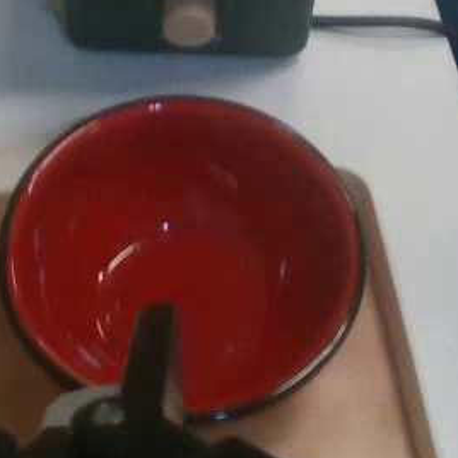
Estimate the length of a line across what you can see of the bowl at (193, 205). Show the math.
Physical span: about 15.2 cm
Edge pixels: (10, 202), (358, 303)
Span in the image = sqrt((358 - 10)^2 + (303 - 202)^2) = 362 px
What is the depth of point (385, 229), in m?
0.51
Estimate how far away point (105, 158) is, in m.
0.47
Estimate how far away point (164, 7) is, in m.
0.53
